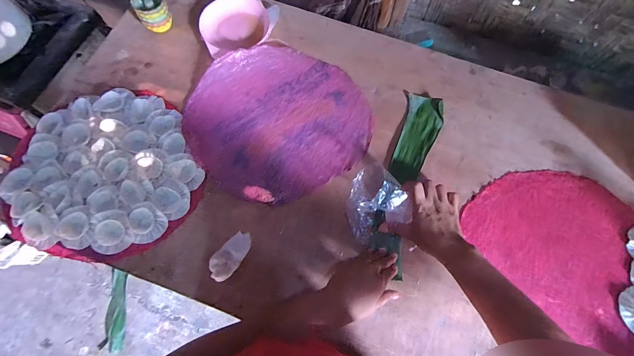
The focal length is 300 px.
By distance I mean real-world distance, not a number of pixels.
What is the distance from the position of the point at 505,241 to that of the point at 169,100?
694 millimetres

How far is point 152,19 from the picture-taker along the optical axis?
1.994 feet

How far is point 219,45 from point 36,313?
5.034 ft

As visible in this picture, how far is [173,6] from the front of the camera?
2.179 feet

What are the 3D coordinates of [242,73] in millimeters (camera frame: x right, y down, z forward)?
(-155, -216, 621)

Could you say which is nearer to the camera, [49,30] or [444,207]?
[444,207]

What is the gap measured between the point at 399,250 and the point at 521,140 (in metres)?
0.333

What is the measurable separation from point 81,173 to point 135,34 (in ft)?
1.059

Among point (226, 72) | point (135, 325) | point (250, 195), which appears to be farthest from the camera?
point (135, 325)

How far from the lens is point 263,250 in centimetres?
52.5

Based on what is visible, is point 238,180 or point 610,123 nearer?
point 238,180

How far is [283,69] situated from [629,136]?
72.1cm

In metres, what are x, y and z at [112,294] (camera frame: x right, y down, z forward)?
(-0.924, 0.527, 1.358)

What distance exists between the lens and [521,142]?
1.927 ft

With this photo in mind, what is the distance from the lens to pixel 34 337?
1315 millimetres

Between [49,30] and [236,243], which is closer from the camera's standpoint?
[236,243]

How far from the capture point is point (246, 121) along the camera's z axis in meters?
0.600

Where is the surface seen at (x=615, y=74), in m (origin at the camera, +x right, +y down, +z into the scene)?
(0.718, -0.250, 0.721)

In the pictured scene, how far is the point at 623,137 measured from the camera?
61.0 centimetres

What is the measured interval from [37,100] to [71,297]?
3.576 feet

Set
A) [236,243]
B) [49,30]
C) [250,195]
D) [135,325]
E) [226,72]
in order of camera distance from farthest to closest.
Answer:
1. [135,325]
2. [49,30]
3. [226,72]
4. [250,195]
5. [236,243]

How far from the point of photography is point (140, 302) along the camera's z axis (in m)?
1.345

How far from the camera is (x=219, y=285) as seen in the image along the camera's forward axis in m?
0.505
